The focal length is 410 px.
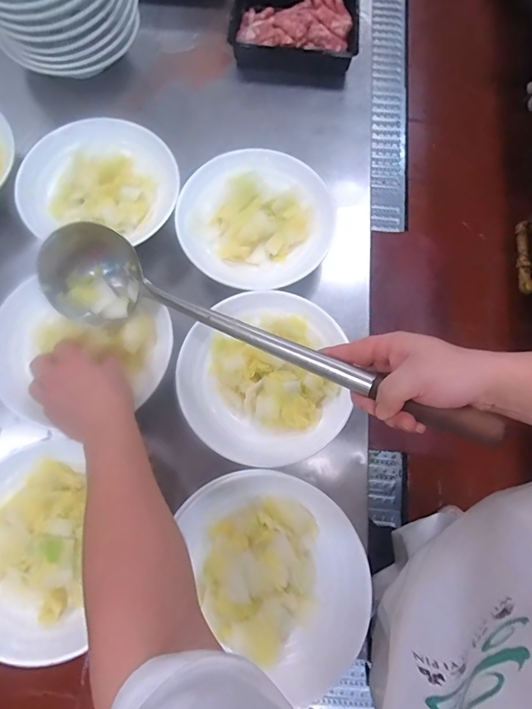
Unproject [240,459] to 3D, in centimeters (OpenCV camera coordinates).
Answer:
(-3.1, 12.8, 49.7)

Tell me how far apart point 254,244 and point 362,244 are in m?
0.181

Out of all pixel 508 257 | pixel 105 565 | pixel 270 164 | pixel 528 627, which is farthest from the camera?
pixel 508 257

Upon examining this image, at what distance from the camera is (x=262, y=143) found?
0.687 meters

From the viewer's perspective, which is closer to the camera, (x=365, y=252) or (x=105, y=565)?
(x=105, y=565)

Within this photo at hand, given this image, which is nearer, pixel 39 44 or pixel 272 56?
pixel 39 44

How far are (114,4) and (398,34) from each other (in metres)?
1.601

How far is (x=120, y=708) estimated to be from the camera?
0.753 feet

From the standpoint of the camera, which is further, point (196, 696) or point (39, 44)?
point (39, 44)

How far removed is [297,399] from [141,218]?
343 mm

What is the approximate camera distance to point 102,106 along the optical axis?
27.29 inches

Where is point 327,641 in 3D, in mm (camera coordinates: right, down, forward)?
(66, 310, 439)

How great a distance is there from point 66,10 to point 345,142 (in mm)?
445

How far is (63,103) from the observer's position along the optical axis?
685 millimetres

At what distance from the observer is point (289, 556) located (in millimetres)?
458

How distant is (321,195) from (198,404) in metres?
0.350

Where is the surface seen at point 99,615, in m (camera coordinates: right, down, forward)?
(-0.113, 0.178, 0.278)

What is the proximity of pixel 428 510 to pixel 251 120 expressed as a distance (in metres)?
1.197

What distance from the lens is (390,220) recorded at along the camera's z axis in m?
1.521

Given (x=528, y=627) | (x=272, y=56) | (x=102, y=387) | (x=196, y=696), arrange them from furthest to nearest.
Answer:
(x=272, y=56), (x=102, y=387), (x=196, y=696), (x=528, y=627)

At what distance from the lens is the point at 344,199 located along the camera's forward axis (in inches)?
26.76

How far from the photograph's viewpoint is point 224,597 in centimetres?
43.9

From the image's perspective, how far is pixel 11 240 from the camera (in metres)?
0.610
